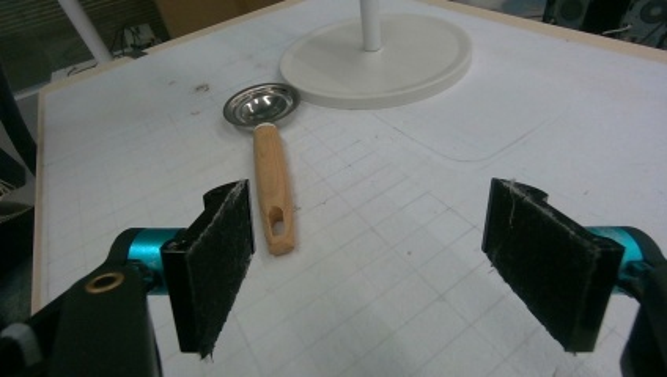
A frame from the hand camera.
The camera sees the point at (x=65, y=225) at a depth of 25.9 cm.
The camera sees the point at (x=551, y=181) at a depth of 22.2 cm.
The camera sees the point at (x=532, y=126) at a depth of 26.3 cm.
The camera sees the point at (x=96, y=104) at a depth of 40.4 cm.
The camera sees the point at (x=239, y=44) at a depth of 47.5 cm.
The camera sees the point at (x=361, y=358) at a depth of 16.1 cm.
